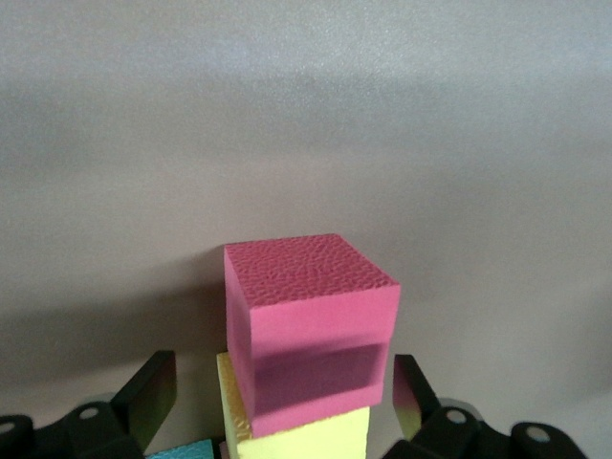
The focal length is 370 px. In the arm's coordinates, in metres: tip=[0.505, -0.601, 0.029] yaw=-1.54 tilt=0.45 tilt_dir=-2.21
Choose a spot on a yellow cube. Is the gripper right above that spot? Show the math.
Yellow cube: at (296, 435)
Going straight down, the gripper lands at: (285, 373)
Offset right in the image ~ -0.001 m
Offset up in the image ~ -0.021 m
Image right, in the arm's axes = (cos(yaw), sin(yaw)) = (cos(-1.54), sin(-1.54)) = (0.031, -1.000)
Image up, in the arm's axes = (-sin(yaw), cos(yaw)) = (1.000, 0.031)
Move = offset right * image right + offset up * image up = -0.001 * (0.031, -1.000) + (-0.021) * (1.000, 0.031) = (-0.021, 0.000) m
Target = tip + move = (0.505, -0.601) + (-0.021, 0.000) = (0.484, -0.601) m
Length of the move = sqrt((-0.021)**2 + 0.000**2) = 0.021 m
Lined up (within 0.02 m)? 0.021 >= 0.02, so no
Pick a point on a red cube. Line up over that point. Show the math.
Red cube: at (308, 330)
Going straight down, the gripper lands at: (285, 373)
Offset right in the image ~ 0.003 m
Offset up in the image ~ 0.037 m
Image right, in the arm's axes = (cos(yaw), sin(yaw)) = (cos(-1.54), sin(-1.54)) = (0.031, -1.000)
Image up, in the arm's axes = (-sin(yaw), cos(yaw)) = (1.000, 0.031)
Move = offset right * image right + offset up * image up = 0.003 * (0.031, -1.000) + 0.037 * (1.000, 0.031) = (0.037, -0.002) m
Target = tip + move = (0.505, -0.601) + (0.037, -0.002) = (0.542, -0.603) m
Length of the move = sqrt(0.037**2 + (-0.002)**2) = 0.037 m
Lined up already (within 0.02 m)? 0.037 >= 0.02, so no
